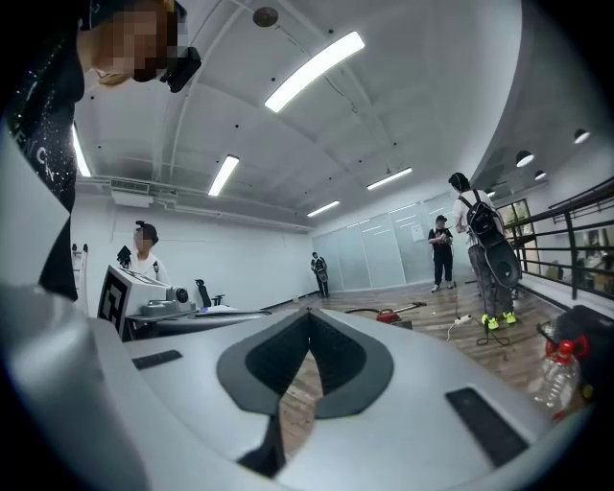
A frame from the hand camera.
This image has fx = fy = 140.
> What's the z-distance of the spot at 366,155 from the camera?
3.68 metres
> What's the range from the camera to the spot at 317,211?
4.79 metres
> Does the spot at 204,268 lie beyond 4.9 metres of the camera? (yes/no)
No
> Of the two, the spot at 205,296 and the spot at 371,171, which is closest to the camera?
The spot at 205,296
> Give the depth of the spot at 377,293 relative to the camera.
4.03 metres
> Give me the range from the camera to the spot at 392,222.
4.37 metres
